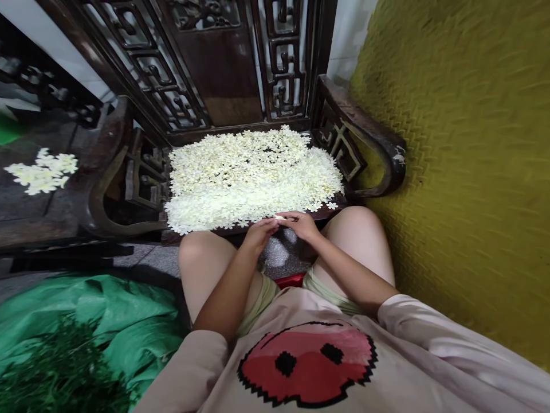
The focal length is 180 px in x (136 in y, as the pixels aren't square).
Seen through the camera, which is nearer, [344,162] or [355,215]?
[355,215]

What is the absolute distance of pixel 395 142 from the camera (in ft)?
1.155

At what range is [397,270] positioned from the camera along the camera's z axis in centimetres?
45.5

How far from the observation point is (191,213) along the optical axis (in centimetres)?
52.0

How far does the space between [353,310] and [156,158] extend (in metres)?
0.744

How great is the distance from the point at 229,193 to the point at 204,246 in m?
0.200

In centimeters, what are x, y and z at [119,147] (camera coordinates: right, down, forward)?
(-36.1, -18.2, 43.5)

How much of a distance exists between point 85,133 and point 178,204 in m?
0.323

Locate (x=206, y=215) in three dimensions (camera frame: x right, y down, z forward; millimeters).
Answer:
(-193, 36, 524)

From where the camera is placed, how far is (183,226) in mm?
543

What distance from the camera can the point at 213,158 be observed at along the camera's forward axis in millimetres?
634

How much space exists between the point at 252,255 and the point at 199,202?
249 millimetres

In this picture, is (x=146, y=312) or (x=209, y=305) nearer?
(x=209, y=305)

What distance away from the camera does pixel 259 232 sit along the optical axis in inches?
16.19

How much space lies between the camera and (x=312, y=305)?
0.348 metres

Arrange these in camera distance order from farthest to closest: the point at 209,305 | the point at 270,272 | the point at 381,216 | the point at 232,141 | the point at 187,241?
the point at 270,272
the point at 232,141
the point at 381,216
the point at 187,241
the point at 209,305

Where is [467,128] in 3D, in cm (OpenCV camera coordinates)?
(26.0, -13.9, 23.3)

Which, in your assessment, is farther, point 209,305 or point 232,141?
point 232,141

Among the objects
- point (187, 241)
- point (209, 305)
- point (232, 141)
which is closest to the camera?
point (209, 305)

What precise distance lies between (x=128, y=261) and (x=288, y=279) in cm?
79.8

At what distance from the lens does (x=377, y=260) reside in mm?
384

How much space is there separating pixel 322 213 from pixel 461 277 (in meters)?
0.343

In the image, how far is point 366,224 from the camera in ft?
1.361
